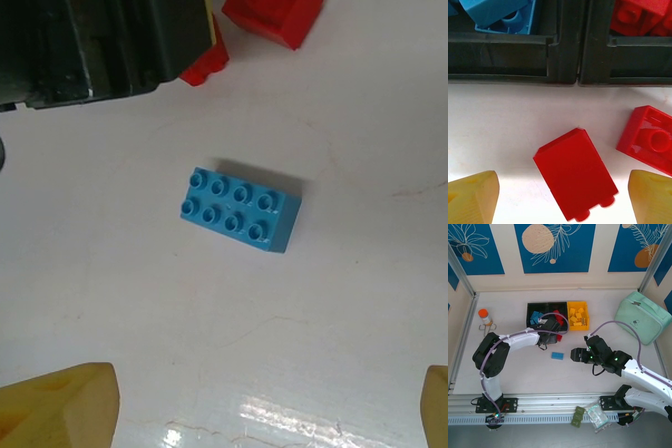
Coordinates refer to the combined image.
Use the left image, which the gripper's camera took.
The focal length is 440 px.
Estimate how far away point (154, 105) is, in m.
0.305
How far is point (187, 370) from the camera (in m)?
0.265
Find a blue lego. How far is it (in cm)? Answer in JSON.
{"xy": [241, 208], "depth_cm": 23.6}
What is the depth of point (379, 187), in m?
0.219
